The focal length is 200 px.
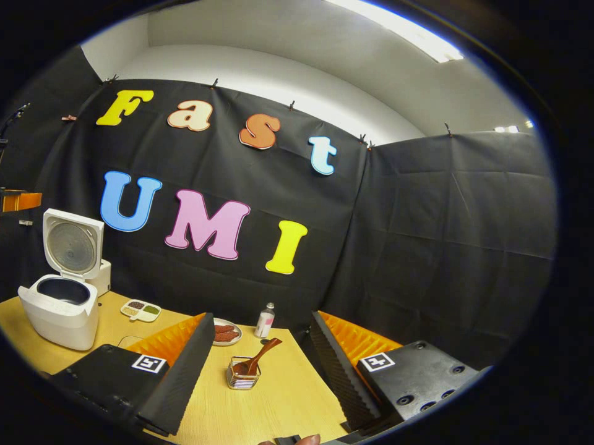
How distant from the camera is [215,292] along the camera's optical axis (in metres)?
0.849

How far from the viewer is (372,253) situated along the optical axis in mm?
1029

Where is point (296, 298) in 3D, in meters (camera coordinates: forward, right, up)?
(1.024, 0.008, -0.475)

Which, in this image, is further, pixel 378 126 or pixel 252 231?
pixel 378 126

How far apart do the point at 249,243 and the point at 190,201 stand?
36.9cm

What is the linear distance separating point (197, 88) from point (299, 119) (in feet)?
2.251

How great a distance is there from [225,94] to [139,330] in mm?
1412

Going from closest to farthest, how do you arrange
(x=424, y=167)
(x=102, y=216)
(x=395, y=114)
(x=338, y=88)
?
(x=102, y=216)
(x=424, y=167)
(x=338, y=88)
(x=395, y=114)

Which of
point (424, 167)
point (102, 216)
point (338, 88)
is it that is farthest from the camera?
point (338, 88)

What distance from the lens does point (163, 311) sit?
2.119 feet

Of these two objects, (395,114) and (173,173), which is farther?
(395,114)

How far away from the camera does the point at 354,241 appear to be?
3.801 ft

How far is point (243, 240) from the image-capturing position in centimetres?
92.1

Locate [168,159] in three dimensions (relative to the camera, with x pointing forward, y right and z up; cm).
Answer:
(77.5, -60.9, 35.9)

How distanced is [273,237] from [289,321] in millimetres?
560

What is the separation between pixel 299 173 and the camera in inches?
42.22

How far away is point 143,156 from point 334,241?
3.820 feet

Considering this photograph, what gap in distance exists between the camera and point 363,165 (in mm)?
1296

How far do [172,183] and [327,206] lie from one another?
83.3 centimetres

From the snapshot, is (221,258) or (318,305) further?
(318,305)

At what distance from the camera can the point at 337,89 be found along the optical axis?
1.496 meters

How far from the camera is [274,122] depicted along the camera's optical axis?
1028 millimetres

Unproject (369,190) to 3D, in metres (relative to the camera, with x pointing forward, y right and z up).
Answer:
(1.211, 0.470, 0.230)
